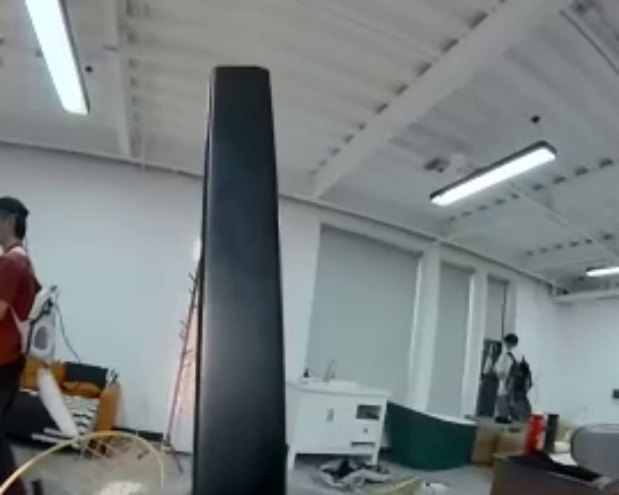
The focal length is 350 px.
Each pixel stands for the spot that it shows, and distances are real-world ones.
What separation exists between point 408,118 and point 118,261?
2.674m

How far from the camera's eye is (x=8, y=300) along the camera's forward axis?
3.806ft

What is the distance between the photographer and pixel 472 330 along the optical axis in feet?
14.770

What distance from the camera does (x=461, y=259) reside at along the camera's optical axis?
15.251 ft

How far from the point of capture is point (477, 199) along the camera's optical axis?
368.5 cm

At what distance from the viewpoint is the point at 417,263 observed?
439.3 centimetres

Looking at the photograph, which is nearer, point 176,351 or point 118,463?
point 118,463

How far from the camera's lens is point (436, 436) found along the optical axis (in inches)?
124.12

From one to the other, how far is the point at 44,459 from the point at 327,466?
226.9 cm

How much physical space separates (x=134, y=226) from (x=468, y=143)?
3012 millimetres

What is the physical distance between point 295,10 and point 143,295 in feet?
8.380

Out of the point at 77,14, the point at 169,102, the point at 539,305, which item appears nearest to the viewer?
the point at 77,14

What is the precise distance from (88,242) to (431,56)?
3085 mm

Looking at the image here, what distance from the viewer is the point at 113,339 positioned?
2.725 m

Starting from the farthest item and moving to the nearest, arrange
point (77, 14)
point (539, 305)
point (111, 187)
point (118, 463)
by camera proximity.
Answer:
point (539, 305), point (111, 187), point (118, 463), point (77, 14)

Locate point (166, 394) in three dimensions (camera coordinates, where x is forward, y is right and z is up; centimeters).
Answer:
(279.3, -127.7, -134.6)

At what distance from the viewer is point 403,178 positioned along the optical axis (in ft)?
11.529

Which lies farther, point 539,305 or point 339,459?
point 539,305

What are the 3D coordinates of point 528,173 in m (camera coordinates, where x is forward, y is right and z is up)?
(3.047, 1.969, 0.695)

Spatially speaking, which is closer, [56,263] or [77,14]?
[77,14]

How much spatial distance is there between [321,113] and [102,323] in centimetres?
259.0

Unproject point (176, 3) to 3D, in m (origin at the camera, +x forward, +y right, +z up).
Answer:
(1.721, -0.673, 1.419)

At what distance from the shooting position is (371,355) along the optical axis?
379.7cm
